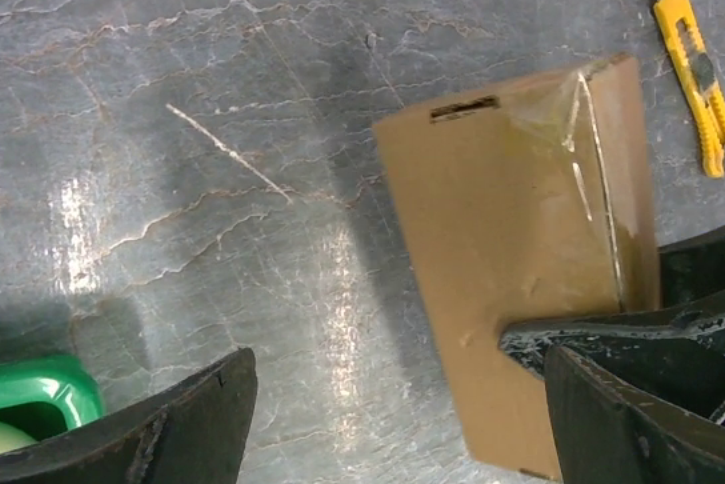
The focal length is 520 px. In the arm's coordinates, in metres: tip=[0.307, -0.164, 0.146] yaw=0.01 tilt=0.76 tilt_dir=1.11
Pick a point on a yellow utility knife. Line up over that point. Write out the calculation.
Yellow utility knife: at (699, 75)
Spot straight below the gripper: (299, 285)
Offset right in the image ≈ 0.254 m
Offset up in the image ≈ 0.118 m
Image right, in the arm's axes = (cos(yaw), sin(yaw)) = (cos(0.01), sin(0.01)) = (1.000, 0.010)
Image up, in the arm's axes = (-sin(yaw), cos(yaw)) = (-0.010, 1.000)
Move = offset right × image right + offset up × image up = 0.254 × (1.000, 0.010) + 0.118 × (-0.010, 1.000) = (0.253, 0.121) m
Target = tip + move = (0.307, -0.164) + (0.253, 0.121) = (0.560, -0.043) m
Distance to move = √(0.253² + 0.121²) = 0.280 m
Lined up before the move (within 0.02 m)? 0.280 ≥ 0.02, so no
